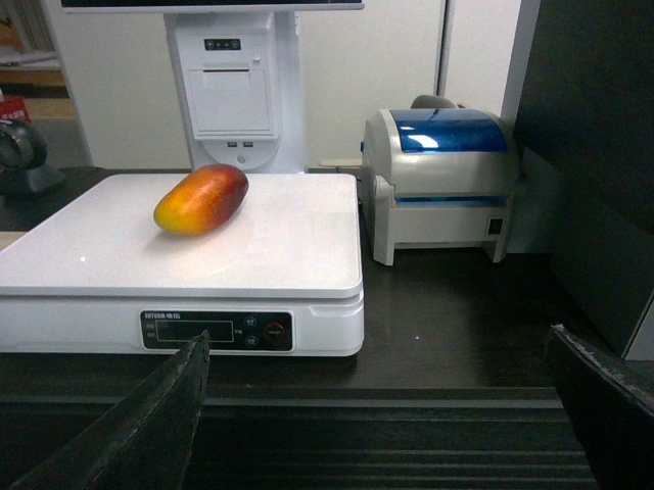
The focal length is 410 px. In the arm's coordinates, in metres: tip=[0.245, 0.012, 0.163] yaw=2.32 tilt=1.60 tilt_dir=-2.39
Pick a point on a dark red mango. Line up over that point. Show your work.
Dark red mango: at (201, 199)
Going straight down, the gripper lands: below the image
Gap right in the image ≈ -0.145 m
Gap up in the image ≈ 0.301 m
Image right, in the arm's axes = (cos(yaw), sin(yaw)) = (cos(2.32), sin(2.32)) = (-0.681, 0.732)
Image up, in the arm's axes = (-sin(yaw), cos(yaw)) = (-0.732, -0.681)
Move = gap right * image right + gap up * image up = -0.145 * (-0.681, 0.732) + 0.301 * (-0.732, -0.681) = (-0.122, -0.311) m
Goal = tip + move = (0.245, 0.012) + (-0.122, -0.311) = (0.123, -0.299) m
Distance to move = sqrt((-0.122)^2 + (-0.311)^2) = 0.334 m
Lined up to begin with (within 0.02 m)? 0.334 >= 0.02, so no
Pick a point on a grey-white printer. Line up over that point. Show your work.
Grey-white printer: at (439, 184)
Going straight down, the gripper lands: below the image
Gap right in the image ≈ 0.109 m
Gap up in the image ≈ 0.395 m
Image right, in the arm's axes = (cos(yaw), sin(yaw)) = (cos(2.32), sin(2.32)) = (-0.681, 0.732)
Image up, in the arm's axes = (-sin(yaw), cos(yaw)) = (-0.732, -0.681)
Move = gap right * image right + gap up * image up = 0.109 * (-0.681, 0.732) + 0.395 * (-0.732, -0.681) = (-0.363, -0.189) m
Goal = tip + move = (0.245, 0.012) + (-0.363, -0.189) = (-0.118, -0.177) m
Distance to move = sqrt((-0.363)^2 + (-0.189)^2) = 0.409 m
Lined up to begin with (within 0.02 m)? 0.409 >= 0.02, so no
